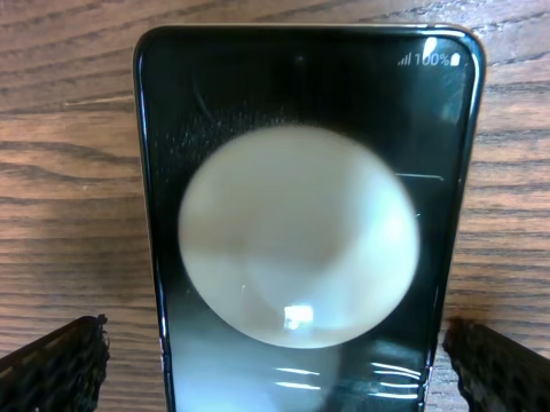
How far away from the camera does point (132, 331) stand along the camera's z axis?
0.371 feet

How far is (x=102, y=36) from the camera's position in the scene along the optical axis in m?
0.089

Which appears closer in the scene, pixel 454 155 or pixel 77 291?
pixel 454 155

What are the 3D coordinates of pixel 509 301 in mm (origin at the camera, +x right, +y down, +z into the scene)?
(59, 24, 90)

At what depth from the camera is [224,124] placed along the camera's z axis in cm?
8.2

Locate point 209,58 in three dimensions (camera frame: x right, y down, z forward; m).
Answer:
(-0.014, -0.031, 0.079)

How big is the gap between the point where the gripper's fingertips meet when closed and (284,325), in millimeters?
4

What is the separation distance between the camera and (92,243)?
0.105 metres

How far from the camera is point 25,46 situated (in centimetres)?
9.3

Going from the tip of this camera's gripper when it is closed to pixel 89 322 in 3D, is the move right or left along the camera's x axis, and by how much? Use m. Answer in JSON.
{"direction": "left", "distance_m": 0.047}

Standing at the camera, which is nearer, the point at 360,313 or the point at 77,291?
the point at 360,313

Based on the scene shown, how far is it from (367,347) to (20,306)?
0.106 metres

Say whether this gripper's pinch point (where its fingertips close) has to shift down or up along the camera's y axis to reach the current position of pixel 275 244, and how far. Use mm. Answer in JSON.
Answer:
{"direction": "up", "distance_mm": 25}

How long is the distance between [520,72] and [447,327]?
6.3 cm

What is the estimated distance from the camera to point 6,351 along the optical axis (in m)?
0.124

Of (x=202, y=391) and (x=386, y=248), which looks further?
(x=202, y=391)

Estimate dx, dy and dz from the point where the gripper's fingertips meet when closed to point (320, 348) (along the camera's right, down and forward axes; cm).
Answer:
(1.0, 0.3, 0.0)

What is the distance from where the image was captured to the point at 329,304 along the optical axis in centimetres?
9.1

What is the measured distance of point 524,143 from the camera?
0.261 ft

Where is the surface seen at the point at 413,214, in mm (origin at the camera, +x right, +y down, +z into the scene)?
(31, 2, 82)

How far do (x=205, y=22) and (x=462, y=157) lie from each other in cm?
6.3

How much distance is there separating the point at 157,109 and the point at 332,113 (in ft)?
0.128

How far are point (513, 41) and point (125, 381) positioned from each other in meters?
0.140

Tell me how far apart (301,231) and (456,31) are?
0.170ft

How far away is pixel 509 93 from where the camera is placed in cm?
7.7
